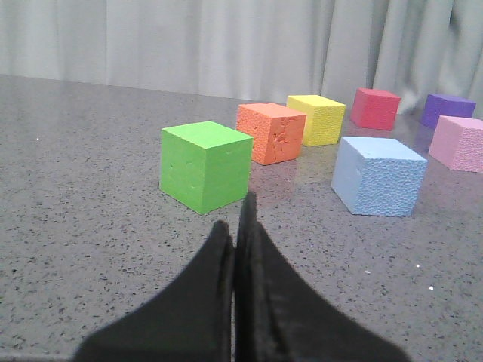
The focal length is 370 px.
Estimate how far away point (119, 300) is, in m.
0.219
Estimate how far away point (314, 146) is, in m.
0.531
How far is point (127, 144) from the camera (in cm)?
45.7
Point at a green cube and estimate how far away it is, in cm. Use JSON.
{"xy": [204, 167], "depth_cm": 30.2}
